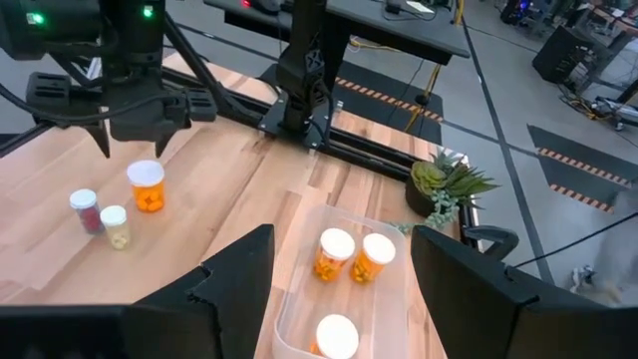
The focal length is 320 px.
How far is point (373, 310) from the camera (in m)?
0.440
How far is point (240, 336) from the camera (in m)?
0.073
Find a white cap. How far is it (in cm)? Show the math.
Location: (337, 335)
Edges: (316, 336), (358, 336)
Apparent size = 358 - 316 = 42 px
Actual size: about 4.5 cm
Distance = focal length * actual size / apparent size = 320 * 4.5 / 42 = 34.3 cm
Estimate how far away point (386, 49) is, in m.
3.471
